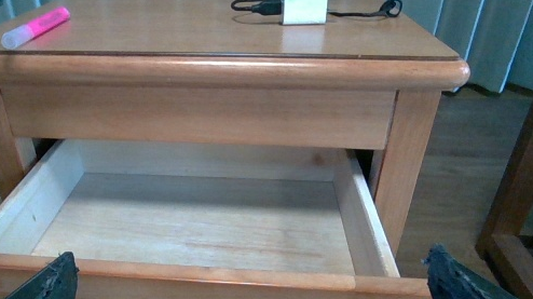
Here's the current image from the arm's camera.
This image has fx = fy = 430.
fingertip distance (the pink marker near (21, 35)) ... 15.3 inches.
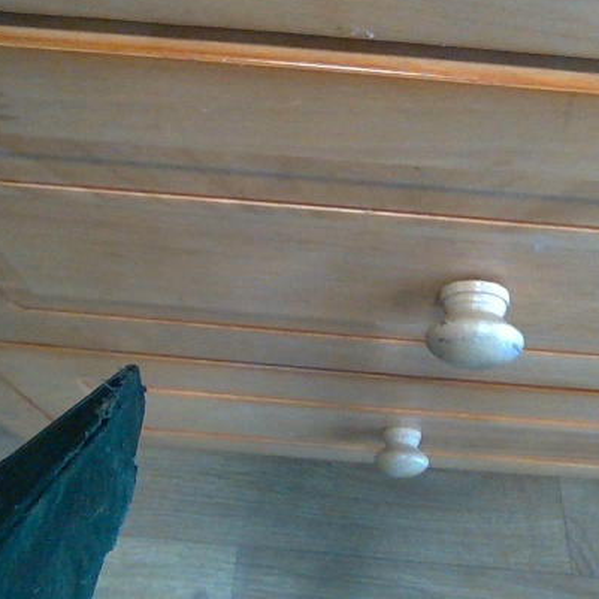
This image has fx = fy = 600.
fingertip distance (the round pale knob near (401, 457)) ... 7.5 inches.
